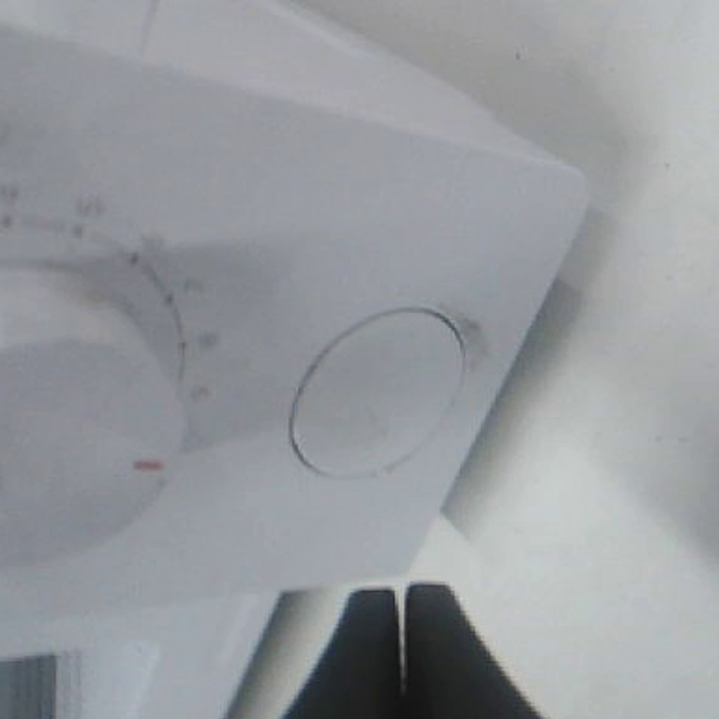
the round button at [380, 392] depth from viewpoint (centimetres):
15.7
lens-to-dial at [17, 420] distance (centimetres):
11.0
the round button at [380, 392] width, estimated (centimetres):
3.4
